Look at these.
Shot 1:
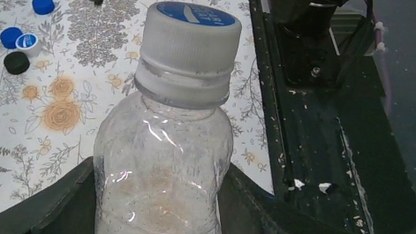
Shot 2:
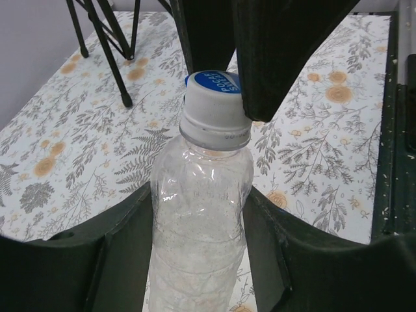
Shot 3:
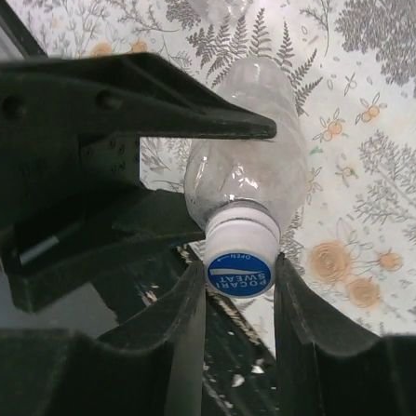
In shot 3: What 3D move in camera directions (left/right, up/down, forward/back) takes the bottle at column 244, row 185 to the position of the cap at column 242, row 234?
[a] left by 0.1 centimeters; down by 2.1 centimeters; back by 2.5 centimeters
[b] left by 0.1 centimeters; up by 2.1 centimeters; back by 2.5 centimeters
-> [a]
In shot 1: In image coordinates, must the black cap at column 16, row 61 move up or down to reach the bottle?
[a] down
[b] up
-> [a]
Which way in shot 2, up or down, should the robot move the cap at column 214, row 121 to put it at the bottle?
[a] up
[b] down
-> [b]
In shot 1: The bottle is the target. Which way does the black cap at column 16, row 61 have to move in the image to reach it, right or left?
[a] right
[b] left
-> [a]
